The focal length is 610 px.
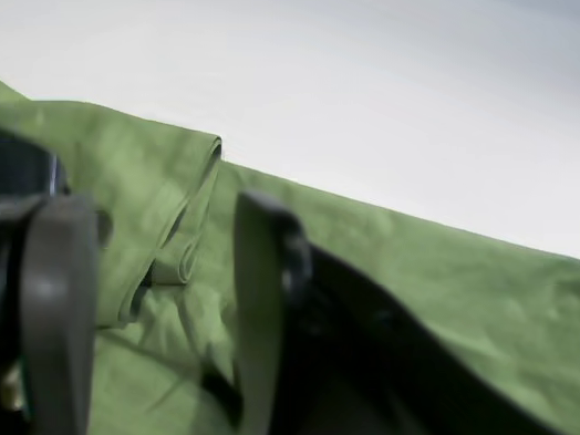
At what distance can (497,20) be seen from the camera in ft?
1.495

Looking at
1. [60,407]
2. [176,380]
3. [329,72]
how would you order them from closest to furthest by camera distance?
1. [60,407]
2. [176,380]
3. [329,72]

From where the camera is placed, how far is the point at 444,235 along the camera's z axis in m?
0.367

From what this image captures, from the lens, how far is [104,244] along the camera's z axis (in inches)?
12.89

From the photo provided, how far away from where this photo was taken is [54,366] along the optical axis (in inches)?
3.22

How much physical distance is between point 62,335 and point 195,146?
29.5cm

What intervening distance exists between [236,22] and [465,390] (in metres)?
0.386

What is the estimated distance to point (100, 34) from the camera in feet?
1.308

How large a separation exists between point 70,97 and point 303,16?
169 mm

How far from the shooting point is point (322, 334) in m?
0.085

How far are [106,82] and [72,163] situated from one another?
0.064 metres

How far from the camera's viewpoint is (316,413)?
8.9cm

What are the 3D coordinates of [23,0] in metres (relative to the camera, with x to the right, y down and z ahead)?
(-0.184, -0.152, 0.403)

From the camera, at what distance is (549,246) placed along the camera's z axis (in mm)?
377

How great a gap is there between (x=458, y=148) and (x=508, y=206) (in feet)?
0.147

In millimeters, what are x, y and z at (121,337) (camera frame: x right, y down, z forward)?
(-88, 62, 305)

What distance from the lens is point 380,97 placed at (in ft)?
1.343

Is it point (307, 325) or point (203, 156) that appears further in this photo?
point (203, 156)

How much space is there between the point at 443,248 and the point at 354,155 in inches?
2.94

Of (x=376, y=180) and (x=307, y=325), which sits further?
(x=376, y=180)

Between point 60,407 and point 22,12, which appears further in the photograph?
point 22,12

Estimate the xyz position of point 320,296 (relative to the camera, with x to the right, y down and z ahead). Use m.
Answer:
(0.004, 0.011, 0.088)

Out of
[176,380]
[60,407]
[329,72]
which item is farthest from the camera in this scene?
[329,72]
